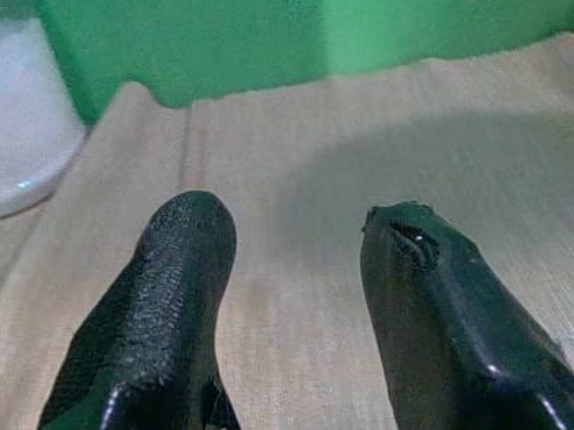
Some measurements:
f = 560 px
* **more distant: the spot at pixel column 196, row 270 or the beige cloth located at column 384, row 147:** beige cloth located at column 384, row 147
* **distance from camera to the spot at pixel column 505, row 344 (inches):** 2.5
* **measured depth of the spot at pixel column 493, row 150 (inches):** 12.1
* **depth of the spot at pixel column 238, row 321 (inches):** 9.4
